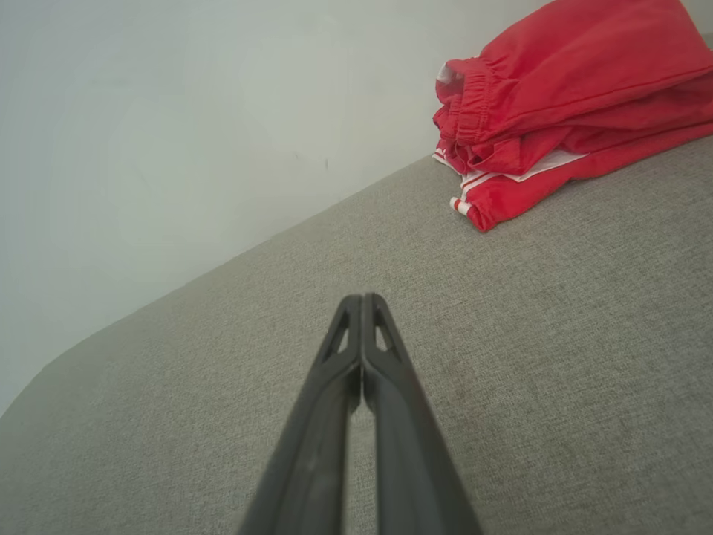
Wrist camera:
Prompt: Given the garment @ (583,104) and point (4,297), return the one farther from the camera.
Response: point (4,297)

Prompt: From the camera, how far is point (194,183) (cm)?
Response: 54.8 centimetres

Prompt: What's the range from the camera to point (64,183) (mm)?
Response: 547 millimetres

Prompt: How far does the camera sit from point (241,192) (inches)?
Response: 21.9 inches

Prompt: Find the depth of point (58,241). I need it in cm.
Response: 60.4 centimetres

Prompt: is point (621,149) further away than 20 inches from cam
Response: no

